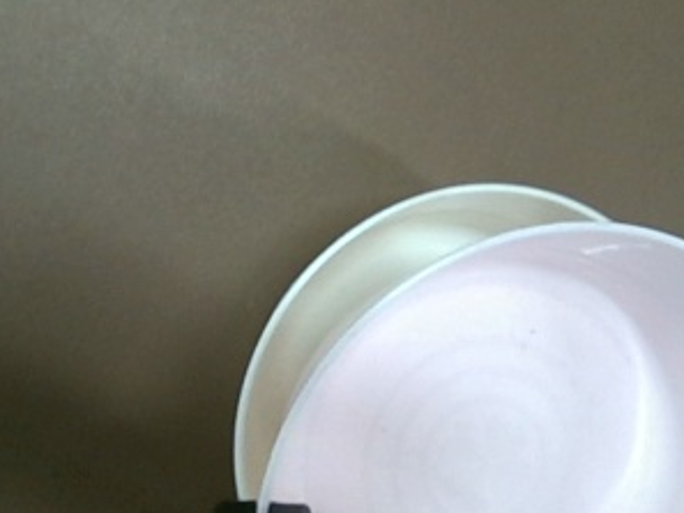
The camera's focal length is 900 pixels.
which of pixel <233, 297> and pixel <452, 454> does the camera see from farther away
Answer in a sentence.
Between pixel <233, 297> and pixel <452, 454>, the one lying at greater depth is pixel <233, 297>.
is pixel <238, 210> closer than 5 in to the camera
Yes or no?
no
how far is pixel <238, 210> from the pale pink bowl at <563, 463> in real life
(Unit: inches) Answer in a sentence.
As the crow flies, the pale pink bowl at <563, 463> to pixel <238, 210> is 4.0 in.
